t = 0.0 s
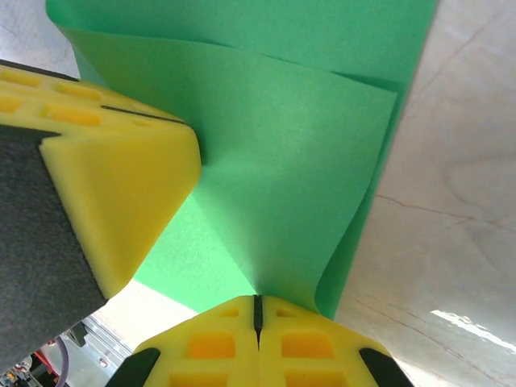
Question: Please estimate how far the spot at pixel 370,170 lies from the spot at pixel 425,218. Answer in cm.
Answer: 1.4 centimeters

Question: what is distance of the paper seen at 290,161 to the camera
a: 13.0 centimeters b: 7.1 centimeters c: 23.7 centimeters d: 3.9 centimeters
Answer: b

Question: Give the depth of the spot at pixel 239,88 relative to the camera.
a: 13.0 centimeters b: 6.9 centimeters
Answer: b

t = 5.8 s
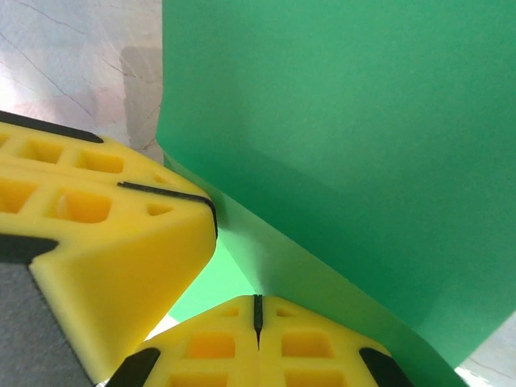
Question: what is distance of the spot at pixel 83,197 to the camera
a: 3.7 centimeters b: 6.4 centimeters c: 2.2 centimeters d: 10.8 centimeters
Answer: b

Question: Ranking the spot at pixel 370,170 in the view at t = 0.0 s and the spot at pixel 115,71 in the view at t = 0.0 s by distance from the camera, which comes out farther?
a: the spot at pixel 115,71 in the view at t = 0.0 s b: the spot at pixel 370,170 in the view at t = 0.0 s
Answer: a

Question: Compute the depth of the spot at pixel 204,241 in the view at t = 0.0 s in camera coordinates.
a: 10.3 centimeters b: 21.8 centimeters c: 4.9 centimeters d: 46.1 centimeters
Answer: a

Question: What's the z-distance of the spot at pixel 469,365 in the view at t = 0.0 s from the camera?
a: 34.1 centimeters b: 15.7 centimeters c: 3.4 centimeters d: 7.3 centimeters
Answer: d

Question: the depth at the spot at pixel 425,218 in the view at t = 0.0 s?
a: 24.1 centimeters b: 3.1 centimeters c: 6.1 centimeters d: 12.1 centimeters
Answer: c

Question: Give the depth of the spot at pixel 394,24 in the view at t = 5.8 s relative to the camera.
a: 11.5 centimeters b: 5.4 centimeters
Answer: b

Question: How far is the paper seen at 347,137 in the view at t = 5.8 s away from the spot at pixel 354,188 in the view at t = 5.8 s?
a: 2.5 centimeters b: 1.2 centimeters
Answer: b

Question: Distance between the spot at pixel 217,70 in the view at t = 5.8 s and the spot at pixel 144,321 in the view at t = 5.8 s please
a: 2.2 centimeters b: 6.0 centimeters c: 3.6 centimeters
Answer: b

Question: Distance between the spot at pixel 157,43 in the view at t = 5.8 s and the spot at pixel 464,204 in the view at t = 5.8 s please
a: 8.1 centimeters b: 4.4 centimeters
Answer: a

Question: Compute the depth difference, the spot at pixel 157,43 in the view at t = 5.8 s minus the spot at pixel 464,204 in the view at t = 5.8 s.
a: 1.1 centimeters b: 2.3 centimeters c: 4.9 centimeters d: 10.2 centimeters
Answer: b

